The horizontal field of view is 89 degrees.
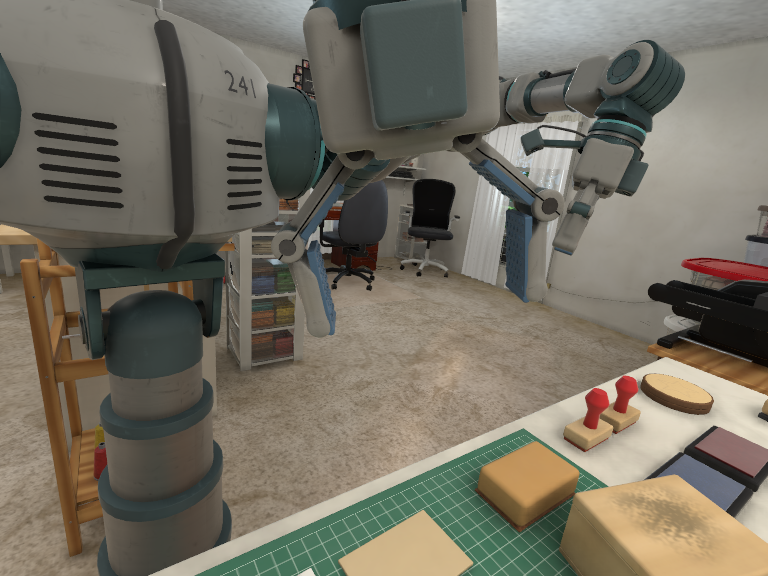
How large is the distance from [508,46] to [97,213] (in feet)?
12.302

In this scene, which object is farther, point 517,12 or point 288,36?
point 288,36

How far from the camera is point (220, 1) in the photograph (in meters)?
2.930

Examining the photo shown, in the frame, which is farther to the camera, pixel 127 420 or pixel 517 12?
pixel 517 12

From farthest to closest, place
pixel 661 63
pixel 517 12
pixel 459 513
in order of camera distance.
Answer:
pixel 517 12 → pixel 661 63 → pixel 459 513

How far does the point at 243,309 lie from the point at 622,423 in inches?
75.92

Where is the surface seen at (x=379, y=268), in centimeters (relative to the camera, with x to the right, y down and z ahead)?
(-5.6, -24.3, 487.8)

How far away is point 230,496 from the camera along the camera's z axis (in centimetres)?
139.2

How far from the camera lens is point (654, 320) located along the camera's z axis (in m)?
3.242

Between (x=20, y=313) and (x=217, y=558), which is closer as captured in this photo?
(x=217, y=558)

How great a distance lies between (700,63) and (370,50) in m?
3.912

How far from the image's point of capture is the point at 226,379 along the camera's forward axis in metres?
2.116

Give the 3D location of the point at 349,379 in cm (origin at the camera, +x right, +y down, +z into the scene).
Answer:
(-19.8, 52.4, 224.4)

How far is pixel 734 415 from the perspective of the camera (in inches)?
23.00

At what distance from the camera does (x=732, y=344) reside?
1382 millimetres

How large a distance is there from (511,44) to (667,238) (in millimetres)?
2008

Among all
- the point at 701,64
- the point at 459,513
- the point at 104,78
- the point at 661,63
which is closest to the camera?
the point at 104,78

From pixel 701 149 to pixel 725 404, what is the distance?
10.349ft

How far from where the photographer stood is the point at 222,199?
35.2 cm

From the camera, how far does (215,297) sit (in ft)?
1.500

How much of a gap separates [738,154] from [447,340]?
240.3 centimetres

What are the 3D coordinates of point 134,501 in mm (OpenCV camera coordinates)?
(-292, 250, 459)

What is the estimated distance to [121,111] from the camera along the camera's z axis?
28.8cm
